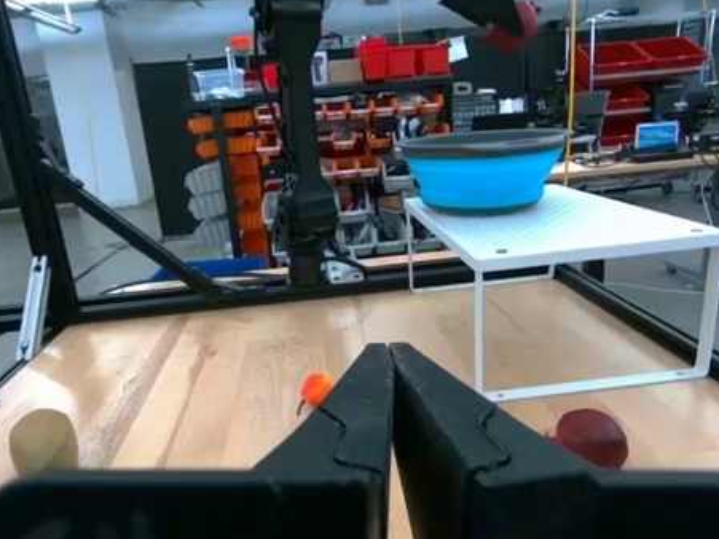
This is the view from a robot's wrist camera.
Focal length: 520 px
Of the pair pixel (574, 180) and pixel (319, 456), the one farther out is pixel (574, 180).
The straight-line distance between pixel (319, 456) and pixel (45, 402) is 2 ft.
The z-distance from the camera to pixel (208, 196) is 9 ft.
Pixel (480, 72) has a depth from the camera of 14 ft.
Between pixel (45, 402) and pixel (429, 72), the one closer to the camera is pixel (45, 402).
